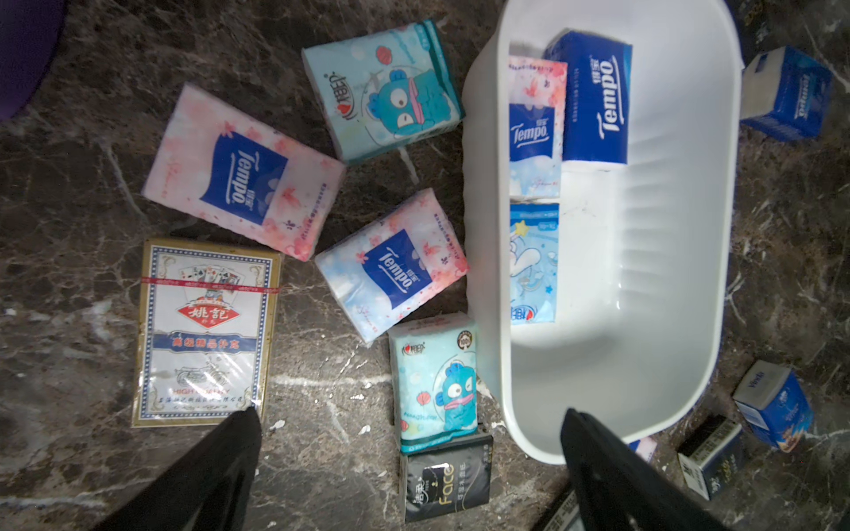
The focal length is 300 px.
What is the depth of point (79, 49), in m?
0.138
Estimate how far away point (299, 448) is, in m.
0.188
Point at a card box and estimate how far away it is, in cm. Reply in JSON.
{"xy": [204, 330], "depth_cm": 14.9}
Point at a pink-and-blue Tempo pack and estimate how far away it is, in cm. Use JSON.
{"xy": [536, 129], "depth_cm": 17.2}
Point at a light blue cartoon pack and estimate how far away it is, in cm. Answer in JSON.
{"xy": [534, 262], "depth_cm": 18.4}
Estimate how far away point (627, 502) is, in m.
0.070
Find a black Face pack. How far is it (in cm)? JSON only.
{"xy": [446, 479], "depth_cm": 19.6}
